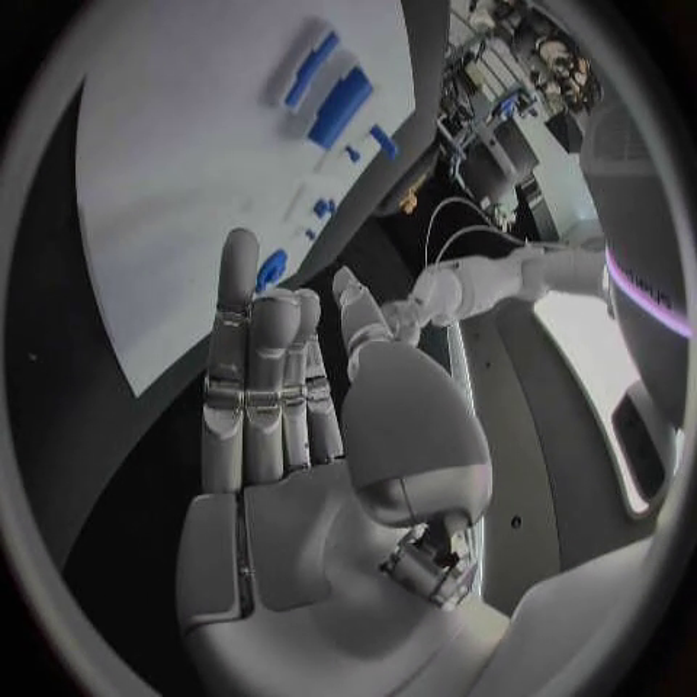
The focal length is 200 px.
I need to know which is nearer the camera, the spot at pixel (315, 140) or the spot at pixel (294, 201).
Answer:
spot at pixel (315, 140)
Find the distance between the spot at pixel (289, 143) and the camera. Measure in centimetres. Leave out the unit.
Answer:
13.1
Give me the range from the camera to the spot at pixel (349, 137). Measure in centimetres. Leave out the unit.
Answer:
18.1
